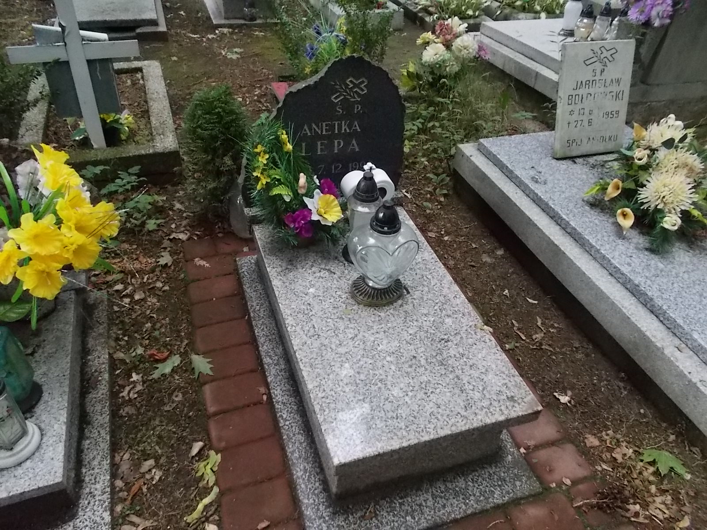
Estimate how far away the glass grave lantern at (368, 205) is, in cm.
176.1
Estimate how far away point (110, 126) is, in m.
2.37
